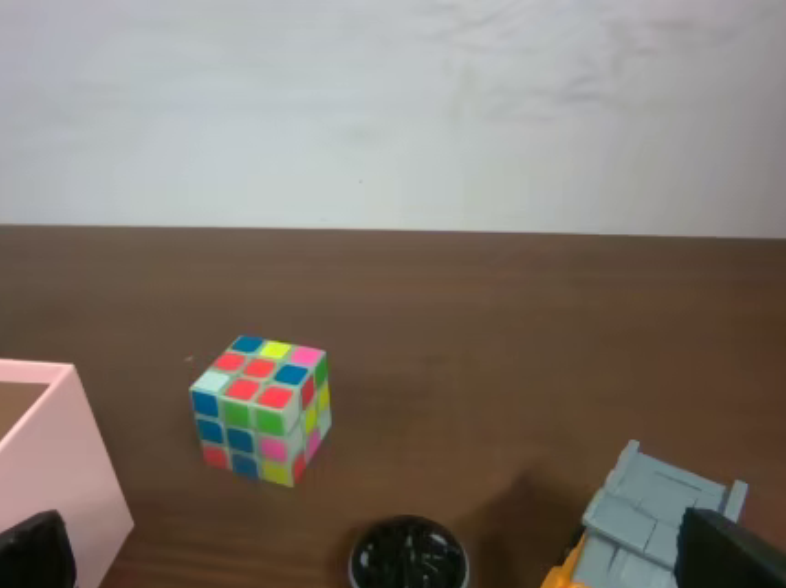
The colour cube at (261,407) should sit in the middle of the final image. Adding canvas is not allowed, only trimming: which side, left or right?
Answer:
right
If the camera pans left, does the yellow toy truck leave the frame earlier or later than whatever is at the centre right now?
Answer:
earlier
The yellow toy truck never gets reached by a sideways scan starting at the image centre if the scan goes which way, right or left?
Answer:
left
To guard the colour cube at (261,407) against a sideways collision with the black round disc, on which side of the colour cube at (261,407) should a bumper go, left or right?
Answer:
right
